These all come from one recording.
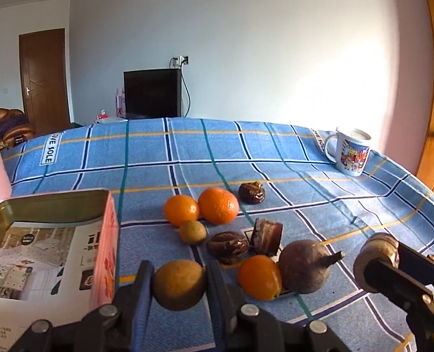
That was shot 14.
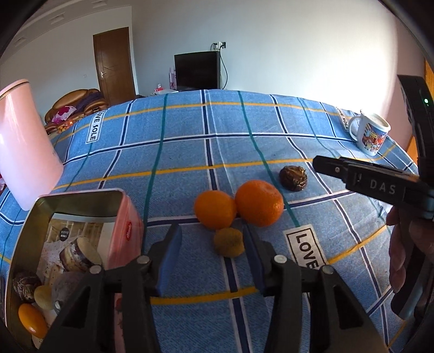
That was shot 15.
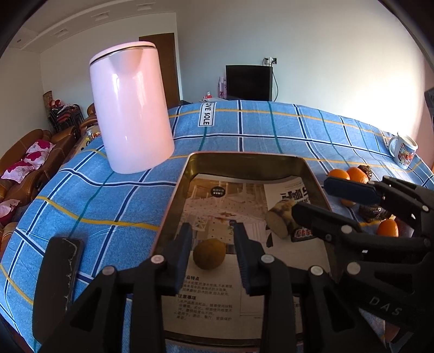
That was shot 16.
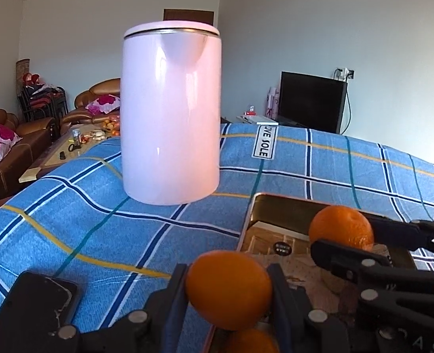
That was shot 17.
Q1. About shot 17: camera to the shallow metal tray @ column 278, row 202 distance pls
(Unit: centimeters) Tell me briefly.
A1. It's roughly 23.0 cm from the lens.

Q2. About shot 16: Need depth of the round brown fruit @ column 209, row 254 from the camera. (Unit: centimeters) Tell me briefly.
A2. About 12.9 cm.

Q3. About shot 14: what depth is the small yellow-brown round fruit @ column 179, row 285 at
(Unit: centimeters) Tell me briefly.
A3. Roughly 9.5 cm from the viewpoint.

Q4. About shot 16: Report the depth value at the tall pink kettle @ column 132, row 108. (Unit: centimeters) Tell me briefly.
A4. That's 20.7 cm.

